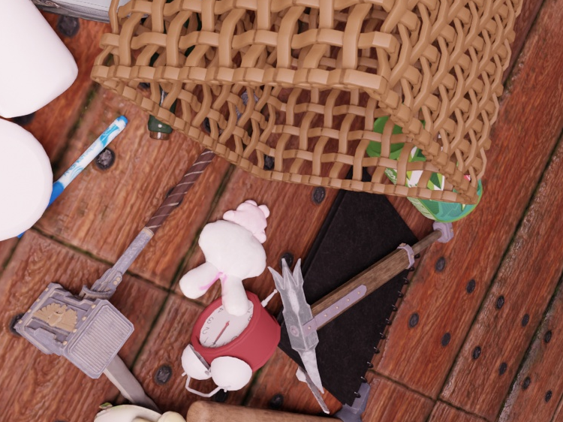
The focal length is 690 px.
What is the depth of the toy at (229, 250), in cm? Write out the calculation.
Edges: (265, 206), (224, 309)
Physical size across the view: about 11.2 cm
Size in pixels = sqrt((265 - 224)^2 + (309 - 206)^2) = 111 px
Depth = focal length * physical size / size in pixels = 690 * 11.2 / 111 = 69.6 cm
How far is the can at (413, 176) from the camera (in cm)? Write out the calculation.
Edges: (369, 142), (471, 212)
Physical size across the view: about 14.4 cm
Size in pixels = sqrt((471 - 369)^2 + (212 - 142)^2) = 124 px
Depth = focal length * physical size / size in pixels = 690 * 14.4 / 124 = 80.1 cm
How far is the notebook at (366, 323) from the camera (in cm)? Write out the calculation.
Edges: (378, 195), (301, 366)
Physical size across the view: about 21.8 cm
Size in pixels = sqrt((378 - 301)^2 + (366 - 195)^2) = 188 px
Depth = focal length * physical size / size in pixels = 690 * 21.8 / 188 = 80.0 cm
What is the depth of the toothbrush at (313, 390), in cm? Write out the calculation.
Edges: (297, 369), (329, 412)
Physical size across the view: about 5.7 cm
Size in pixels = sqrt((329 - 297)^2 + (412 - 369)^2) = 54 px
Depth = focal length * physical size / size in pixels = 690 * 5.7 / 54 = 72.8 cm
